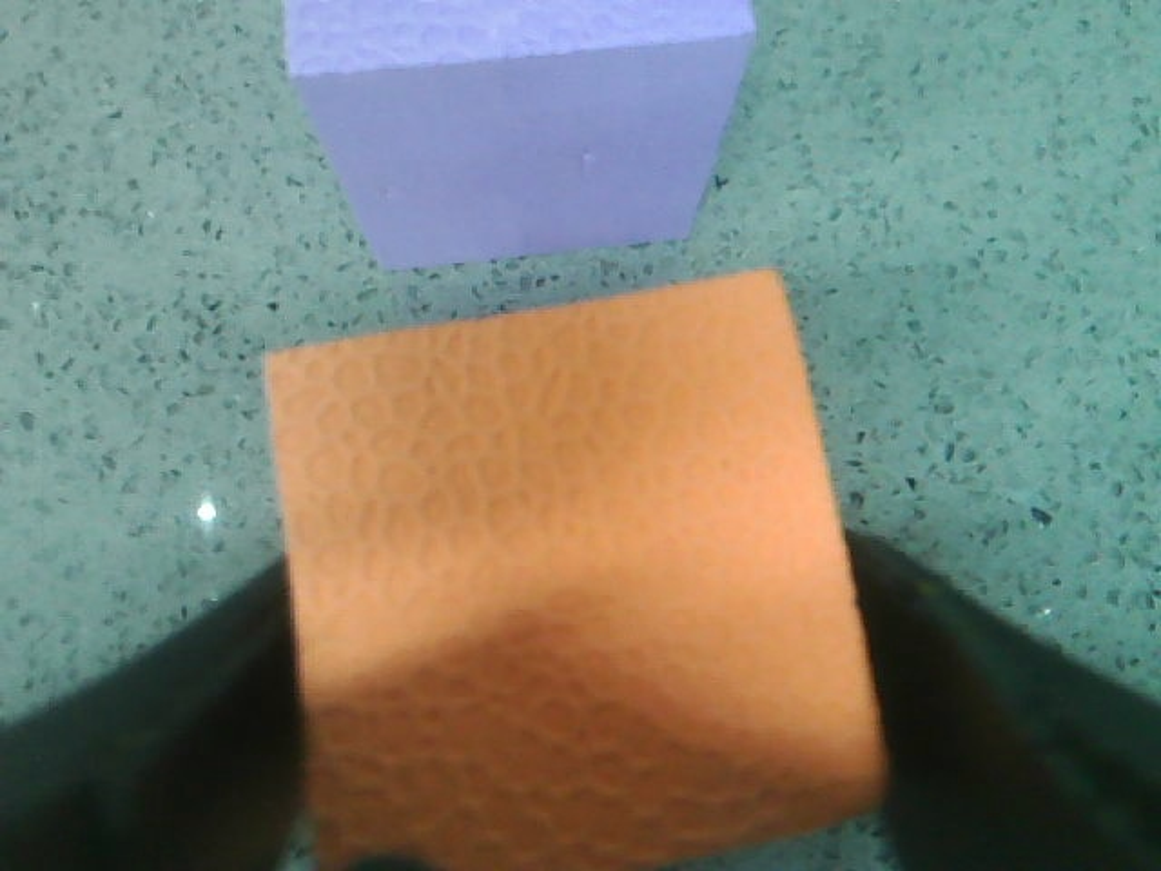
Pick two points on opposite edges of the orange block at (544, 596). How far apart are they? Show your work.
True span ≈ 5.6 cm
Endpoints: (299, 637), (843, 547)
Apparent span = √((843 − 299)² + (637 − 547)²) = 551 px
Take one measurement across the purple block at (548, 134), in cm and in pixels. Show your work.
True span ≈ 5.8 cm
Endpoints: (320, 134), (719, 134)
Apparent span = 719 − 320 = 399 px
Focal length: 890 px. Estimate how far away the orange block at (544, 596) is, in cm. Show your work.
Distance = focal length × true span ÷ apparent span = 890 × 5.6 ÷ 551 = 9.0 cm
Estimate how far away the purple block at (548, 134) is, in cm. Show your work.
Distance = focal length × true span ÷ apparent span = 890 × 5.8 ÷ 399 = 12.9 cm
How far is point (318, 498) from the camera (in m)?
0.093
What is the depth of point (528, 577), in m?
0.090
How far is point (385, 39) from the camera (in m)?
0.113
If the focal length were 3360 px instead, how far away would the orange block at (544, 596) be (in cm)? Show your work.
Distance = focal length × true span ÷ apparent span = 3360 × 5.6 ÷ 551 = 34.1 cm
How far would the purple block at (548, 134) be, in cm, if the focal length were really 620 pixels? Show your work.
Distance = focal length × true span ÷ apparent span = 620 × 5.8 ÷ 399 = 9.0 cm
